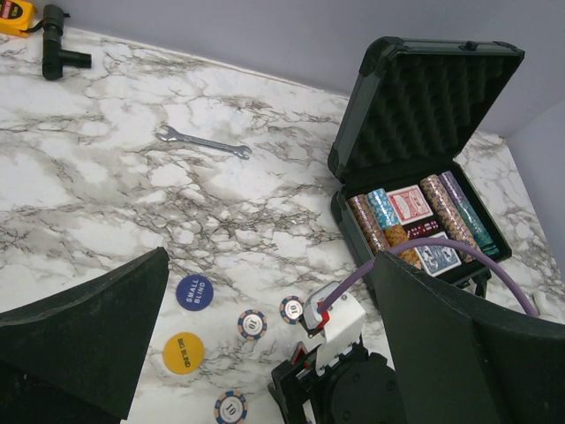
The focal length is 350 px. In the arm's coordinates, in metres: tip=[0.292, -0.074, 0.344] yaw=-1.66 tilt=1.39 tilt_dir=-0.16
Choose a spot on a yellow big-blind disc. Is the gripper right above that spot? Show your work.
Yellow big-blind disc: pixel (183, 352)
Going straight down, the gripper lands at: (180, 353)
Error right in the image ≈ 0.003 m
Error up in the image ≈ 0.001 m
Image right, in the arm's axes = (cos(yaw), sin(yaw)) = (cos(-1.66), sin(-1.66)) = (-0.089, -0.996)
Image up, in the arm's axes = (-sin(yaw), cos(yaw)) = (0.996, -0.089)
Move = error right × image right + error up × image up = 0.003 × (-0.089, -0.996) + 0.001 × (0.996, -0.089) = (0.001, -0.003) m
New position = tip + move = (0.292, -0.074) + (0.001, -0.003) = (0.293, -0.077) m
Distance to move = √(0.001² + (-0.003)²) = 0.003 m
Lined up (within 0.02 m)? 0.003 < 0.02, so yes
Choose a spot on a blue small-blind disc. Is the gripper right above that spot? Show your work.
Blue small-blind disc: pixel (194, 292)
Going straight down, the gripper lands at: (180, 353)
Error right in the image ≈ 0.007 m
Error up in the image ≈ 0.075 m
Image right, in the arm's axes = (cos(yaw), sin(yaw)) = (cos(-1.66), sin(-1.66)) = (-0.089, -0.996)
Image up, in the arm's axes = (-sin(yaw), cos(yaw)) = (0.996, -0.089)
Move = error right × image right + error up × image up = 0.007 × (-0.089, -0.996) + 0.075 × (0.996, -0.089) = (0.074, -0.014) m
New position = tip + move = (0.292, -0.074) + (0.074, -0.014) = (0.366, -0.088) m
Distance to move = √(0.074² + (-0.014)²) = 0.075 m
Lined up (within 0.02 m)? 0.075 ≥ 0.02, so no
